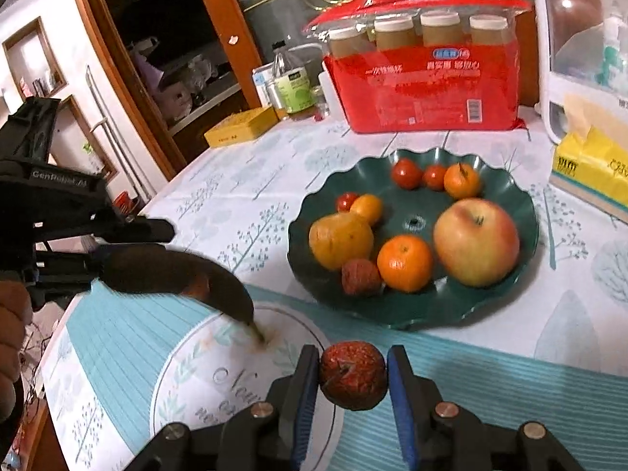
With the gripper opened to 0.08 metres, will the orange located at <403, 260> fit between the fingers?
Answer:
Yes.
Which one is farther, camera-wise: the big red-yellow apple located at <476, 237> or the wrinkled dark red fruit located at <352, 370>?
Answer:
The big red-yellow apple.
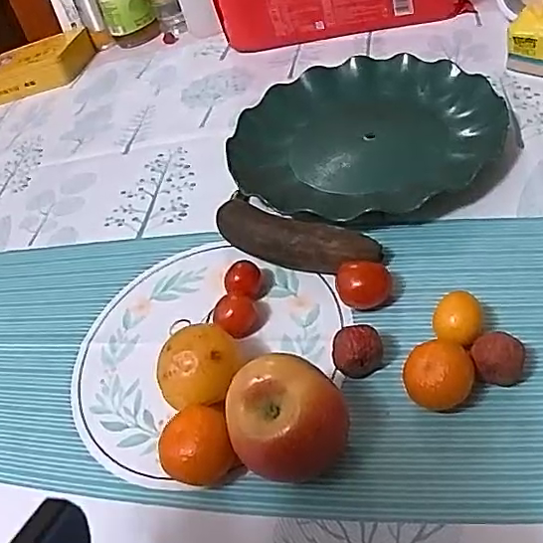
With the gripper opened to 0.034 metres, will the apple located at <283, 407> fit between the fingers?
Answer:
No.
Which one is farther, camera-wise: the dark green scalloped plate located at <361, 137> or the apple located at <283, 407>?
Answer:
The dark green scalloped plate.
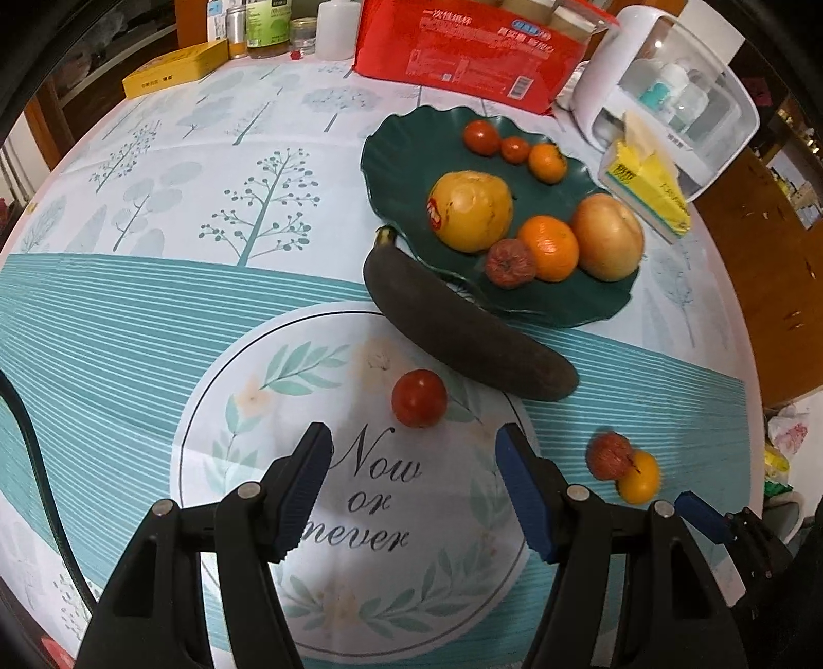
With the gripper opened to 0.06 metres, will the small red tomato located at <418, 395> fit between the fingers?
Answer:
Yes.
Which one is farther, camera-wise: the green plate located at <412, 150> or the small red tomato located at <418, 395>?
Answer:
The green plate.
